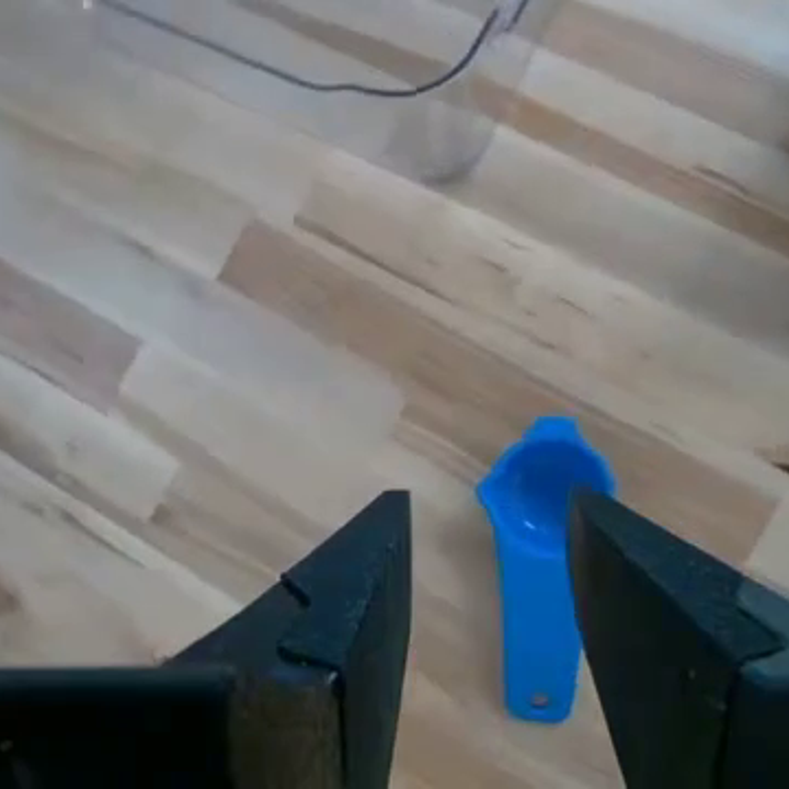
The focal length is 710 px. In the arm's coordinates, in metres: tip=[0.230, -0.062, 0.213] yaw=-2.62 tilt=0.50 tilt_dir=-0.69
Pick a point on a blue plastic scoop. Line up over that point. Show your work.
Blue plastic scoop: at (551, 467)
Spot straight below the gripper: (540, 491)
Gap right in the image ≈ 0.005 m
Gap up in the image ≈ 0.010 m
Image right, in the arm's axes = (cos(yaw), sin(yaw)) = (cos(-2.62), sin(-2.62)) = (-0.867, -0.498)
Image up, in the arm's axes = (-sin(yaw), cos(yaw)) = (0.498, -0.867)
Move = gap right · image right + gap up · image up = 0.005 · (-0.867, -0.498) + 0.010 · (0.498, -0.867) = (0.001, -0.011) m
New position = tip + move = (0.230, -0.062) + (0.001, -0.011) = (0.231, -0.073) m
Distance to move = √(0.001² + (-0.011)²) = 0.011 m
Already lined up (within 0.02 m)? 0.011 < 0.02, so yes
